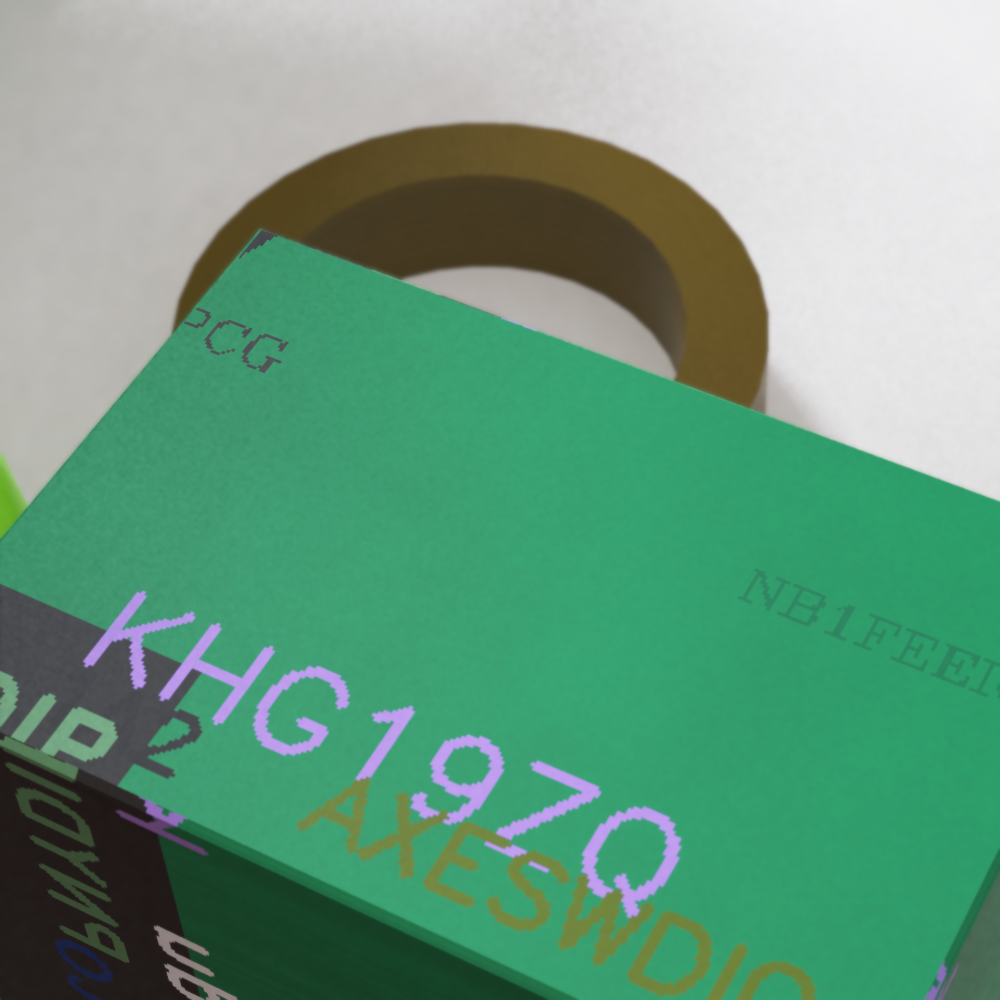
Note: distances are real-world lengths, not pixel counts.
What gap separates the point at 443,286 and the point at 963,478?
106 millimetres

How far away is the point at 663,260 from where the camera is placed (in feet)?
1.535

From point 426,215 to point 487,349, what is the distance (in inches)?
8.77

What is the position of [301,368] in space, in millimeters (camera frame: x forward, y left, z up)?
(269, 20, 14)

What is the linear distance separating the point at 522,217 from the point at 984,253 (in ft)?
0.290

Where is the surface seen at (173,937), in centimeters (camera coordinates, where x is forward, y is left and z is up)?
(25.4, 3.2, -4.2)

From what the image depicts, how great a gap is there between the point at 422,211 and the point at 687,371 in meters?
0.068

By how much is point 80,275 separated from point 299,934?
0.285 meters

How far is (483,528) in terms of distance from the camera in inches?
10.03

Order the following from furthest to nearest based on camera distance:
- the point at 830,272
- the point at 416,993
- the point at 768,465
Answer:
the point at 830,272 → the point at 768,465 → the point at 416,993

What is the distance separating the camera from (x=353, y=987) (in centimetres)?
24.1

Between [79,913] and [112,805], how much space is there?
2.7 cm

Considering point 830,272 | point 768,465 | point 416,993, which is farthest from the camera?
point 830,272

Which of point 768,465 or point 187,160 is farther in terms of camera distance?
point 187,160

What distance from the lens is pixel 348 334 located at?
0.893ft

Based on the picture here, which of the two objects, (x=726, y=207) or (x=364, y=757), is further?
(x=726, y=207)

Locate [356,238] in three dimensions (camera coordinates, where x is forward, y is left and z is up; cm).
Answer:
(48.6, 2.7, 4.8)

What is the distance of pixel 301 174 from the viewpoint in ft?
1.590

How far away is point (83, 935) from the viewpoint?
0.266 metres

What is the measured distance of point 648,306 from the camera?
0.484 m

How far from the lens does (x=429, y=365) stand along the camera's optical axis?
269 mm

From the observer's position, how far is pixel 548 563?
9.91 inches

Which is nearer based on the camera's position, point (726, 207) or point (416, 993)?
point (416, 993)
